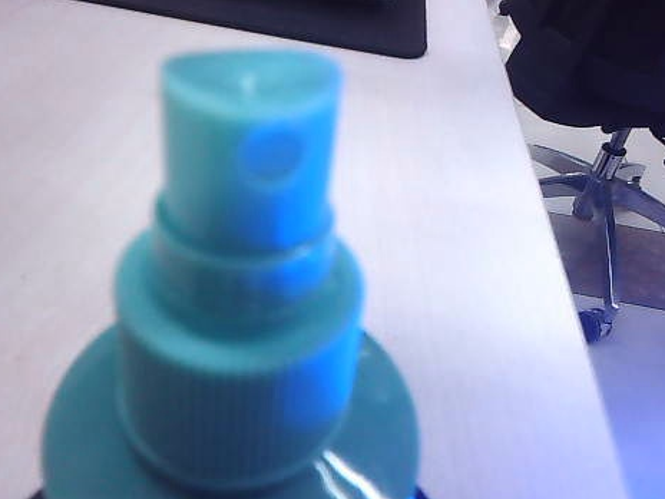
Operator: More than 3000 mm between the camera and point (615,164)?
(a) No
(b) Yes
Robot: (a) No
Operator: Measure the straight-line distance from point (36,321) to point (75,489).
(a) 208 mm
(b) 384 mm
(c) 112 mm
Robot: (c) 112 mm
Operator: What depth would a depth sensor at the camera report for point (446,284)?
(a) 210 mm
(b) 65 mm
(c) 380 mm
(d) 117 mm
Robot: (a) 210 mm
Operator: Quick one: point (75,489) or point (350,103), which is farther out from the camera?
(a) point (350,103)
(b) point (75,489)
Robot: (a) point (350,103)
